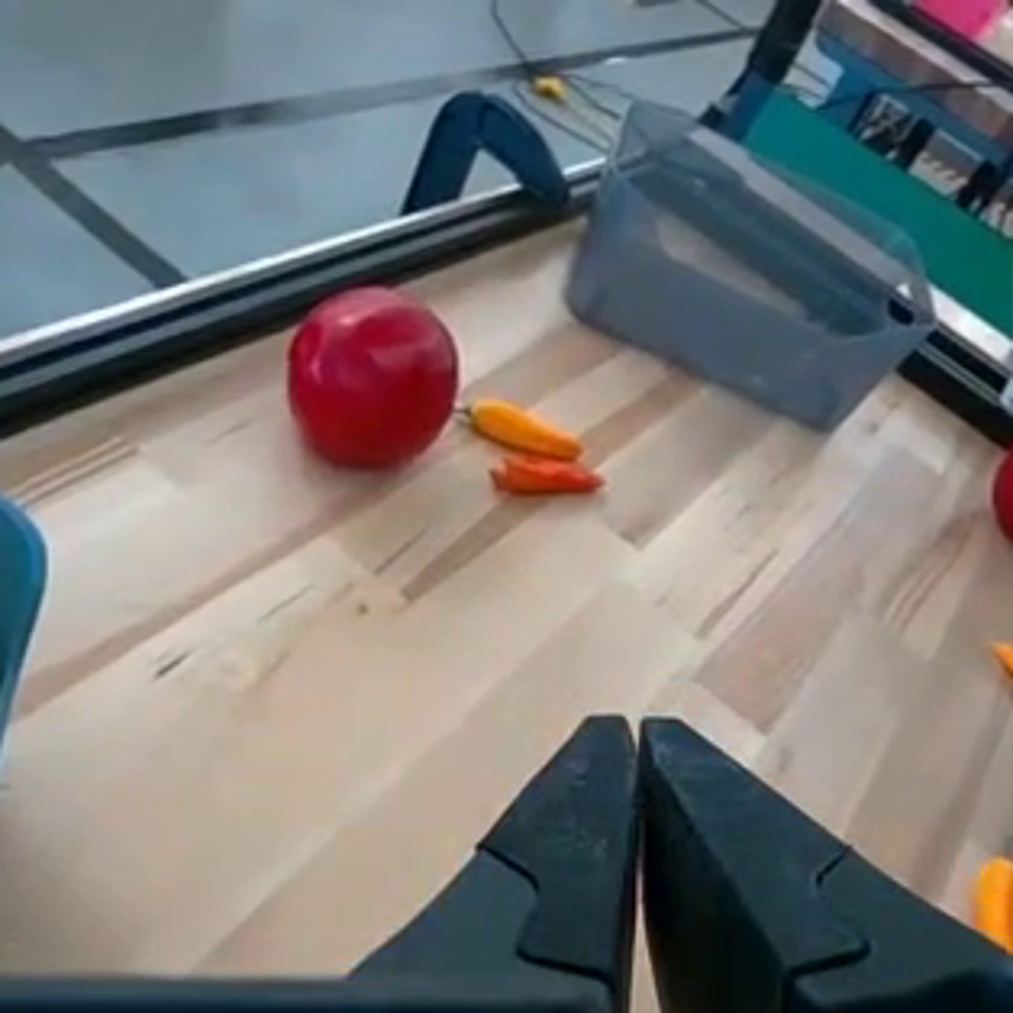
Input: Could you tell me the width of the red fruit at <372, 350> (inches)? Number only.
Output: 2.5
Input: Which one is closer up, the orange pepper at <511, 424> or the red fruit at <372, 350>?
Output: red fruit
